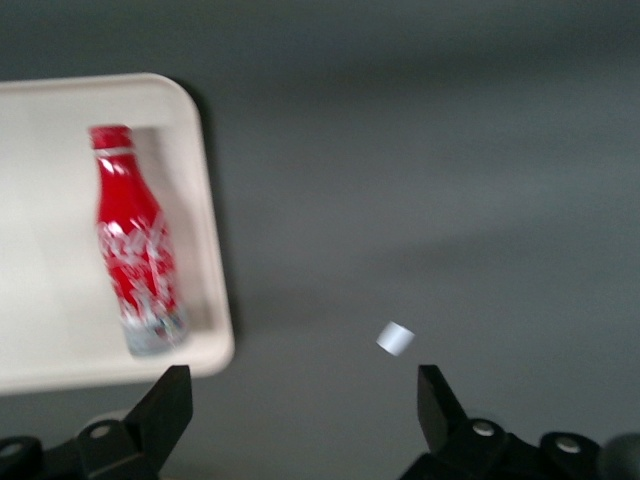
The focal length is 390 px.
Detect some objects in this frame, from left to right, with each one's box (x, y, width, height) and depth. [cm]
- white tray: [0, 74, 234, 320]; 35.6 cm
- red bottle: [90, 125, 98, 230]; 29.5 cm

